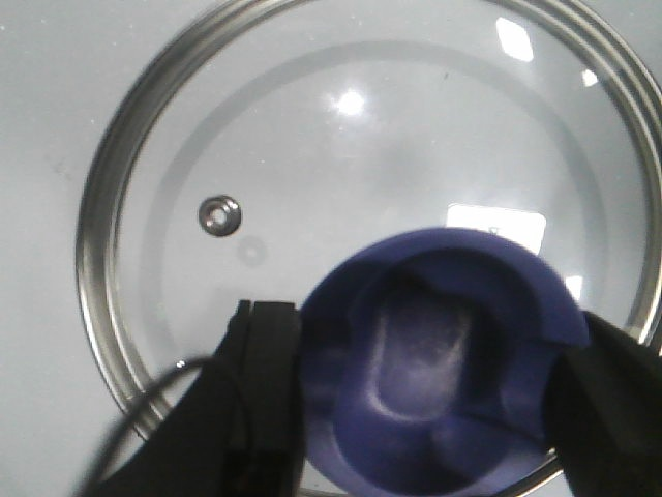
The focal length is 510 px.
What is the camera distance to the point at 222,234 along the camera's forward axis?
0.577 ft

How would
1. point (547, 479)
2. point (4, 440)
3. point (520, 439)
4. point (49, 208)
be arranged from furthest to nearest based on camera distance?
point (4, 440)
point (49, 208)
point (547, 479)
point (520, 439)

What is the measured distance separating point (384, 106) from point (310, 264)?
0.200ft

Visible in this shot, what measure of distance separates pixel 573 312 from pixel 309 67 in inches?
4.27

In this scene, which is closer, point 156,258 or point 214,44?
point 214,44

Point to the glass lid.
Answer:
[309,155]

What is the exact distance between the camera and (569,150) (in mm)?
175

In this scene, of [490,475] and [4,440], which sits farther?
[4,440]

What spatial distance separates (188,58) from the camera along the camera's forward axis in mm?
157

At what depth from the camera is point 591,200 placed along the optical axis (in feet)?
0.594

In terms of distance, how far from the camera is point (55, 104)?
0.162m

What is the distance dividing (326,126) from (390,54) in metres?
0.030

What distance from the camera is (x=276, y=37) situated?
15.9 centimetres

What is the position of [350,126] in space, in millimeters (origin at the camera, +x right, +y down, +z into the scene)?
(6, -33, 168)

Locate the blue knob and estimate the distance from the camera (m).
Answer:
(445, 352), 0.103 m

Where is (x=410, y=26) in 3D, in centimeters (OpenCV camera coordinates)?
(2.5, -6.2, 16.0)

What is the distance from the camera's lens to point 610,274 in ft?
0.625

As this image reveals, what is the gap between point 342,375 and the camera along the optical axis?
10.0 centimetres

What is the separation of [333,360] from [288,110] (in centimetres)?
9.4
